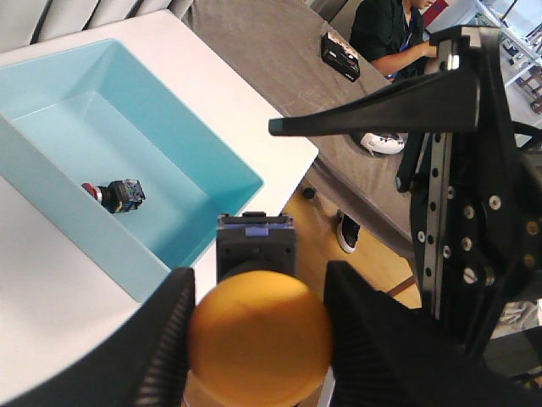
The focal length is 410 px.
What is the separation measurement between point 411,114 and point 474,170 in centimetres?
4.5

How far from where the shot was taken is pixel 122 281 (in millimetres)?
511

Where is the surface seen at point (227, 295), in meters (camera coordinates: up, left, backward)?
(-0.027, 0.011, -0.101)

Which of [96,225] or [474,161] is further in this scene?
[96,225]

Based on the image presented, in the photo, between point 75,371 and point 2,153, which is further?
point 2,153

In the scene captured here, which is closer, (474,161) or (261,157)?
(474,161)

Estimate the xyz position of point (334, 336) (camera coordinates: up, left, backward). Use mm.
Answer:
(-37, -16, -103)

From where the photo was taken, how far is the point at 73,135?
1.980 ft

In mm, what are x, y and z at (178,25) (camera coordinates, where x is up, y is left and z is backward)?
(358, 209, -937)

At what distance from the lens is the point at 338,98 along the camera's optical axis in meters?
1.244

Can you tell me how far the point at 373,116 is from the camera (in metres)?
0.148

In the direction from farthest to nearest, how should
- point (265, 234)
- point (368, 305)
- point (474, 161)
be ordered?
point (474, 161) → point (265, 234) → point (368, 305)

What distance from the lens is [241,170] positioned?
64.6 cm

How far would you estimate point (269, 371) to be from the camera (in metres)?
0.096

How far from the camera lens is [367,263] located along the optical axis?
1.965m

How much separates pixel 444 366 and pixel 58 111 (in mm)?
651

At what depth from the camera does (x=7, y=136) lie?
466mm

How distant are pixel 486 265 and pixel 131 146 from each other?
0.586m

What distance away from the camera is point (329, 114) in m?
0.149

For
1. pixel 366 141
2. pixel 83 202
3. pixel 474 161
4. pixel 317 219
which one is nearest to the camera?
pixel 474 161

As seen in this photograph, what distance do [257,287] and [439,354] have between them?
0.044 m

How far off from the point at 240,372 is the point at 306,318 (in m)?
0.019

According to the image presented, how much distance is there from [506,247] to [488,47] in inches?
2.97
